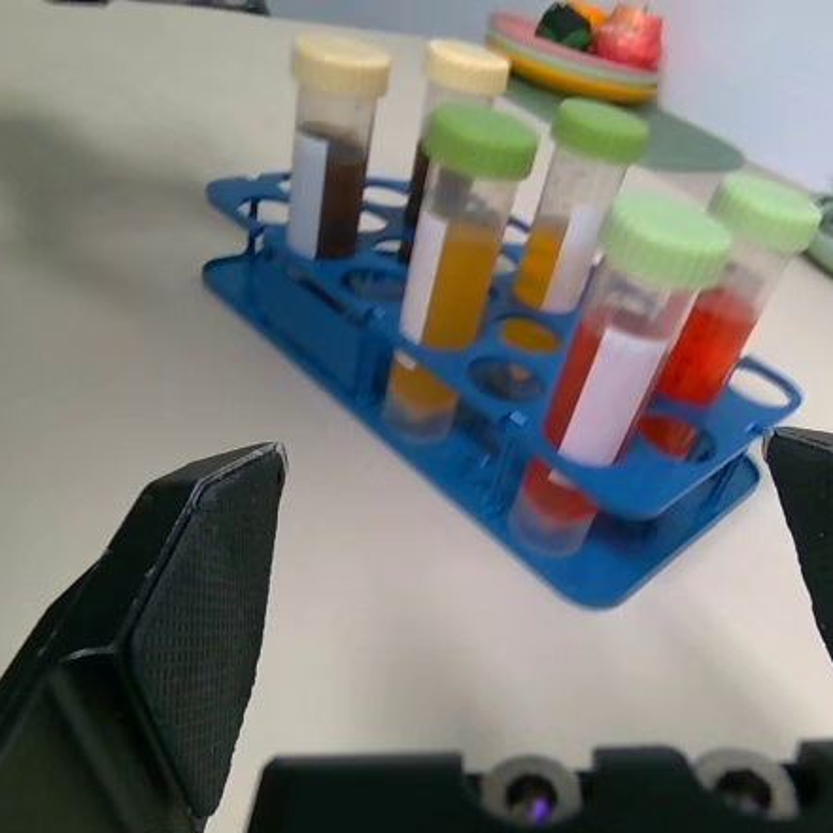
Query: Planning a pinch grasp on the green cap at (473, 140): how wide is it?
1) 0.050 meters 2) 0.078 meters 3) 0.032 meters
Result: 3)
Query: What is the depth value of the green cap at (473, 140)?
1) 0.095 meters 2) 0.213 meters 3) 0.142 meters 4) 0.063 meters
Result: 2)
